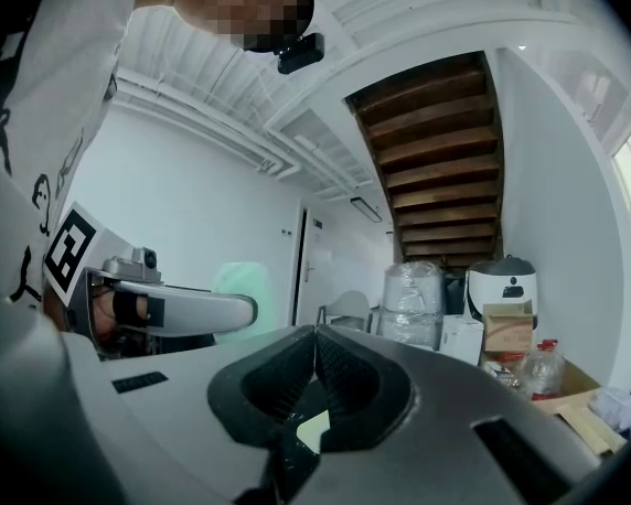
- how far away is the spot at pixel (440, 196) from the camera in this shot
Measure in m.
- 1.52 meters
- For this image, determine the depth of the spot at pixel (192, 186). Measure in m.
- 1.48 meters
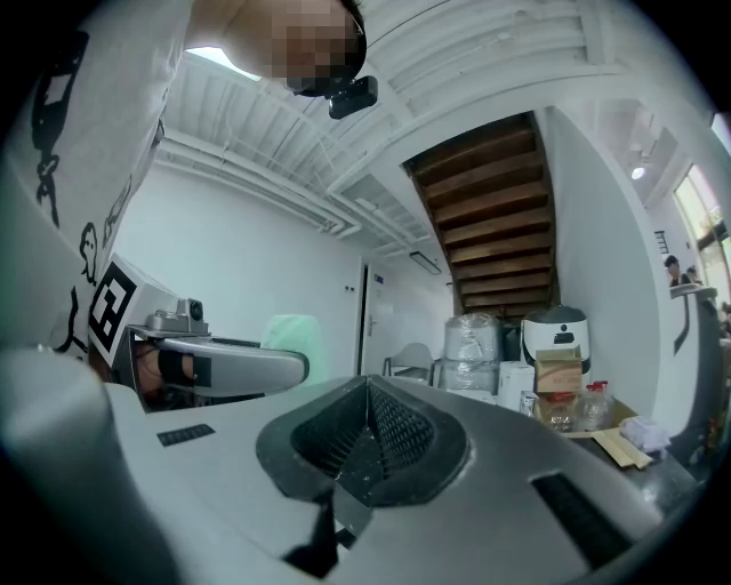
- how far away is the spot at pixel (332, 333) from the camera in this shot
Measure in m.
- 2.38 meters
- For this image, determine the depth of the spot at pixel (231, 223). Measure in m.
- 1.53 meters
